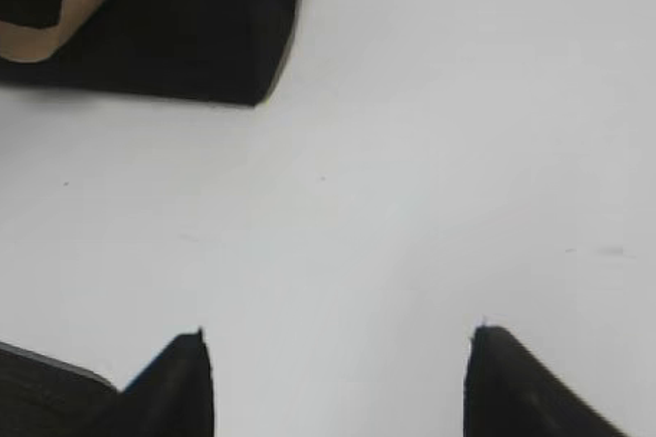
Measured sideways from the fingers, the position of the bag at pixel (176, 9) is 8.7 cm to the left.
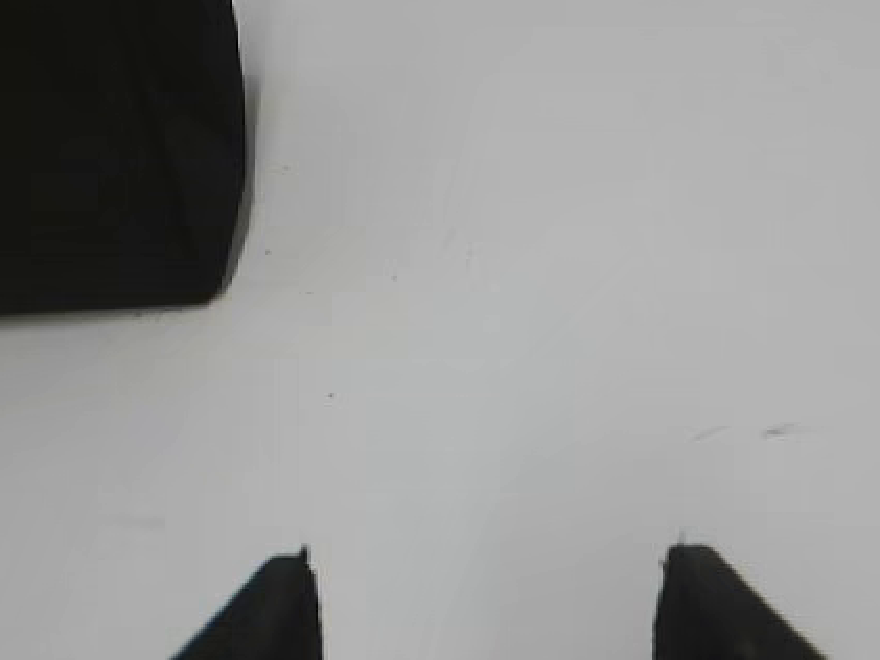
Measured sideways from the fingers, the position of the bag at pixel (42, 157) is 15.4 cm to the left.
